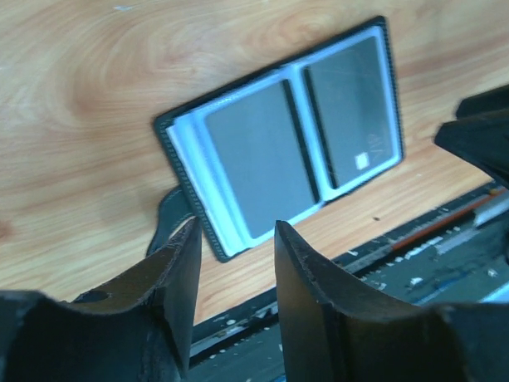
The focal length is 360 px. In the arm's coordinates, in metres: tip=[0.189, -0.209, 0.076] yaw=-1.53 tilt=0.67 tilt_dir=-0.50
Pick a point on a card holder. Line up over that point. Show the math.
Card holder: pixel (285, 139)
Spot straight below the gripper: (196, 184)
Error right in the image ~ 0.053 m
Error up in the image ~ 0.023 m
Image right, in the arm's axes = (cos(yaw), sin(yaw)) = (cos(-1.53), sin(-1.53)) = (0.041, -0.999)
Image up, in the arm's axes = (-sin(yaw), cos(yaw)) = (0.999, 0.041)
Move = error right * image right + error up * image up = 0.053 * (0.041, -0.999) + 0.023 * (0.999, 0.041) = (0.025, -0.052) m
Goal = tip + move = (0.189, -0.209) + (0.025, -0.052) = (0.214, -0.261) m
Distance to move = sqrt(0.025**2 + (-0.052)**2) = 0.058 m
Lined up to begin with (within 0.02 m)? 0.058 >= 0.02, so no
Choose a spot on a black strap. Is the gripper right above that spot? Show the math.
Black strap: pixel (174, 211)
Spot straight below the gripper: (196, 184)
Error right in the image ~ -0.012 m
Error up in the image ~ -0.018 m
Image right, in the arm's axes = (cos(yaw), sin(yaw)) = (cos(-1.53), sin(-1.53)) = (0.041, -0.999)
Image up, in the arm's axes = (-sin(yaw), cos(yaw)) = (0.999, 0.041)
Move = error right * image right + error up * image up = -0.012 * (0.041, -0.999) + (-0.018) * (0.999, 0.041) = (-0.018, 0.011) m
Goal = tip + move = (0.189, -0.209) + (-0.018, 0.011) = (0.171, -0.198) m
Distance to move = sqrt((-0.018)**2 + 0.011**2) = 0.021 m
Lined up (within 0.02 m)? 0.021 >= 0.02, so no
